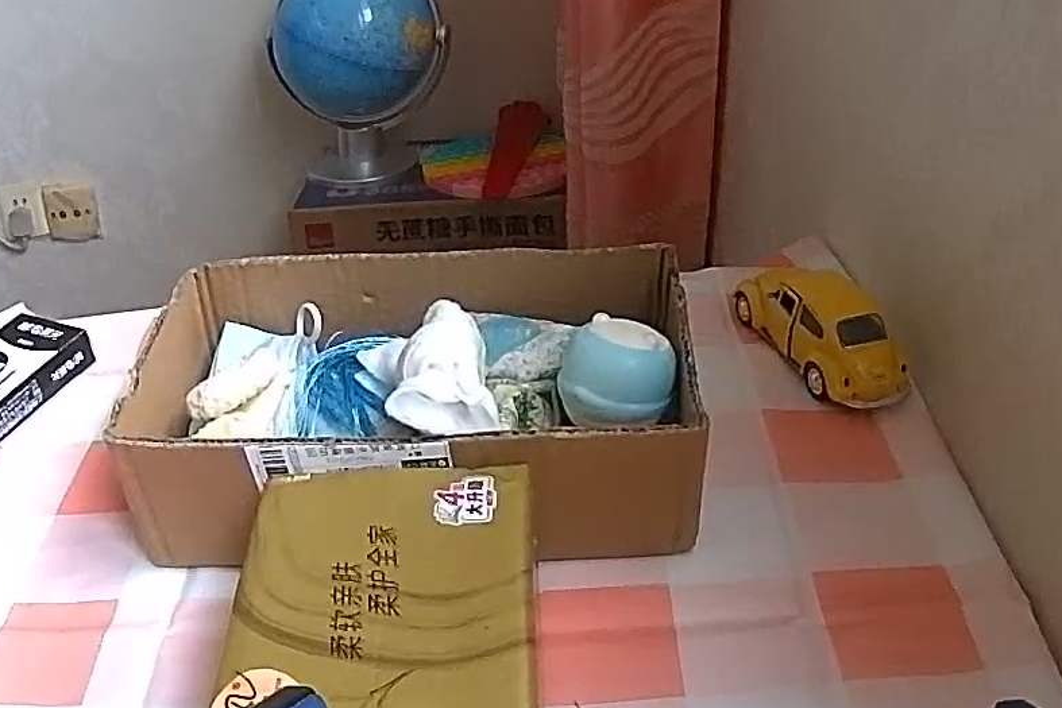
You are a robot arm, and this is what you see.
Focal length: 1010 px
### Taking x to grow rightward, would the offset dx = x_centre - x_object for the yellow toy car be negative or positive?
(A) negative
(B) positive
A

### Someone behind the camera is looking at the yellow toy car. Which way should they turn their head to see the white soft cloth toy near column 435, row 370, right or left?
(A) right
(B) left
B

